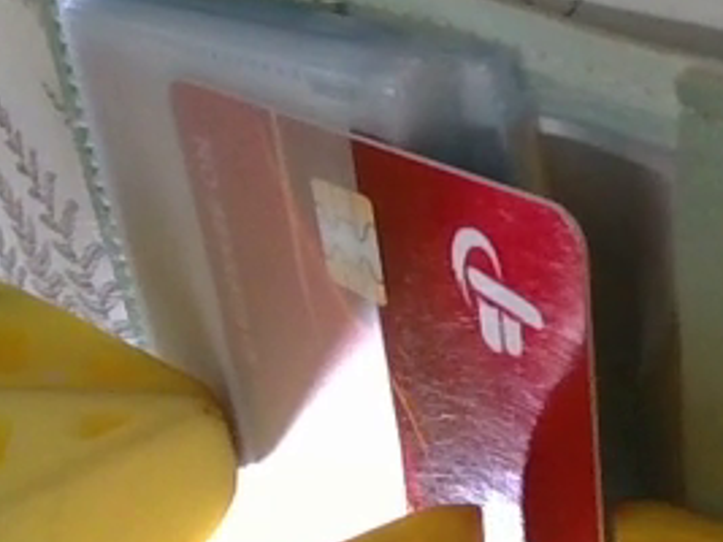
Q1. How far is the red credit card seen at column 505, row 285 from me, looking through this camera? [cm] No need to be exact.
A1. About 8 cm from the camera.

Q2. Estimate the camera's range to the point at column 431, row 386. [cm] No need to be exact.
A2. The depth is 9 cm.

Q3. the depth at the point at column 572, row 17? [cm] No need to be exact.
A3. Close to 8 cm.

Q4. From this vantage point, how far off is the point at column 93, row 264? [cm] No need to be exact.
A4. Close to 20 cm.

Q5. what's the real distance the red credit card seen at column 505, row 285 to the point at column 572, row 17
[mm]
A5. Roughly 22 mm.

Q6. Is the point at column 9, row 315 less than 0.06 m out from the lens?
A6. no

